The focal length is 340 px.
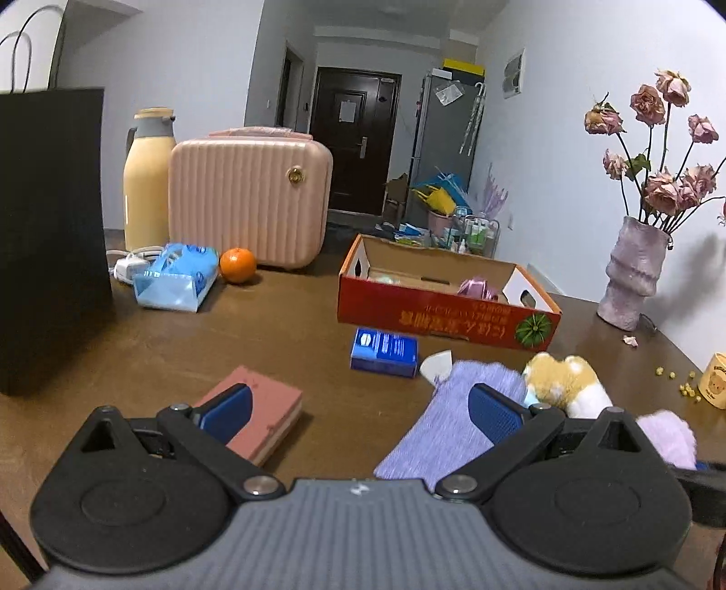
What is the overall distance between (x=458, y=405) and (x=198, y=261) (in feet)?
1.352

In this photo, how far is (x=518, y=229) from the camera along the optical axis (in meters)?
1.767

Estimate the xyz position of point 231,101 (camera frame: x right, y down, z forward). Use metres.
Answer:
(-1.071, -1.657, 2.292)

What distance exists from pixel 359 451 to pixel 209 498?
0.247 metres

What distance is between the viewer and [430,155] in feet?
9.319

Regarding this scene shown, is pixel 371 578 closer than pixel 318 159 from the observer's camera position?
Yes

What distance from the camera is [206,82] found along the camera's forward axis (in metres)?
2.201

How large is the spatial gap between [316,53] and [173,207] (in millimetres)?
4675

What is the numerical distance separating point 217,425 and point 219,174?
21.31 inches

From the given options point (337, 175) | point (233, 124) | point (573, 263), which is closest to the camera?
point (573, 263)

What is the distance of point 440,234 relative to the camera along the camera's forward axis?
2670 mm

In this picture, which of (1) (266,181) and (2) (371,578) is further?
(1) (266,181)

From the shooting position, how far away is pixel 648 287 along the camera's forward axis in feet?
1.740

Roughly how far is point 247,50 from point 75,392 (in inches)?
114.10

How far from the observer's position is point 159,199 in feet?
1.886

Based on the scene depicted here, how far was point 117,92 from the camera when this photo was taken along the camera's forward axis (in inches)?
85.58

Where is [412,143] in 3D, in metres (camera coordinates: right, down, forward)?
(0.722, -2.252, 4.392)

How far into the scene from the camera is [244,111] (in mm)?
2331

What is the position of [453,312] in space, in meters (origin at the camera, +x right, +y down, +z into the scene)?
(0.126, 0.012, 0.451)

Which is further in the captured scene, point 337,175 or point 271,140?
point 337,175

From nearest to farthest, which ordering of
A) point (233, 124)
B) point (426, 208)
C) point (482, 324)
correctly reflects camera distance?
point (482, 324)
point (233, 124)
point (426, 208)

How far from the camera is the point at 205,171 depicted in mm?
525

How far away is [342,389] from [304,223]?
0.326 meters
